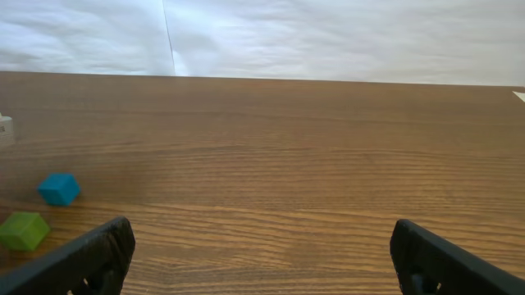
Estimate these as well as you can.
To pick up the blue cube at 60,188, how wide is it across? No need to be exact.
=> 4 cm
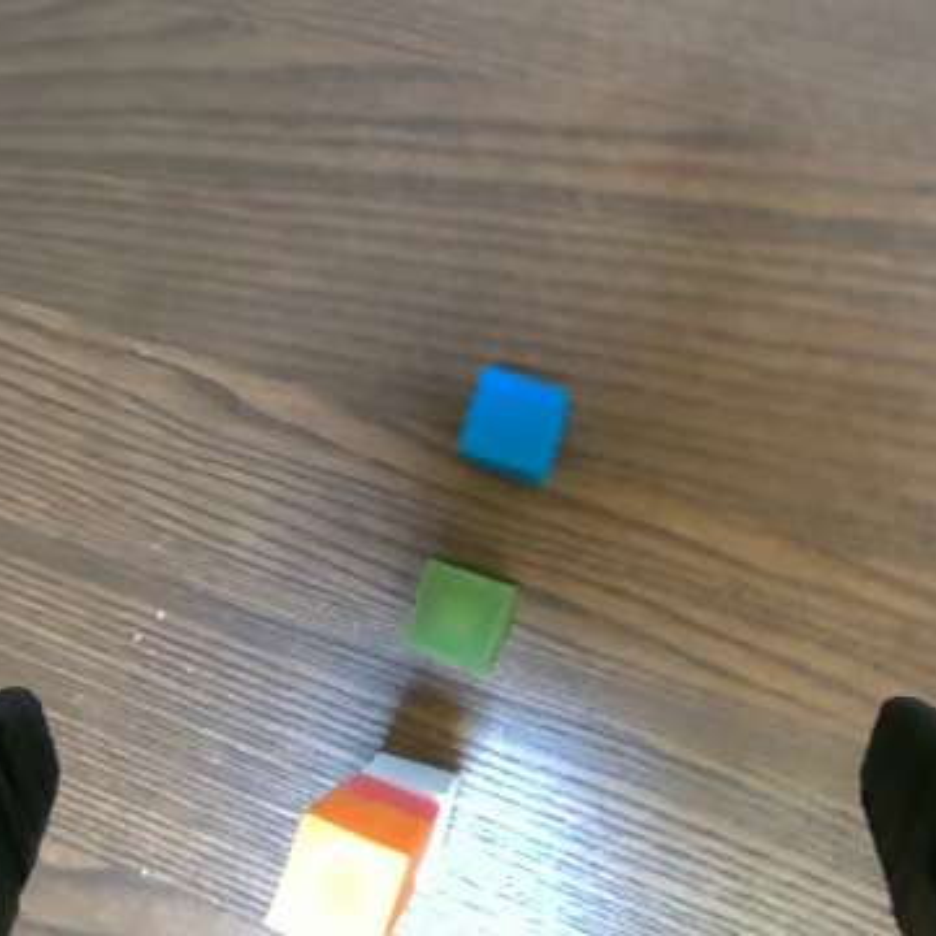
To pick up the green cube at 464,617, how wide is it across? No need to be exact.
=> 3 cm
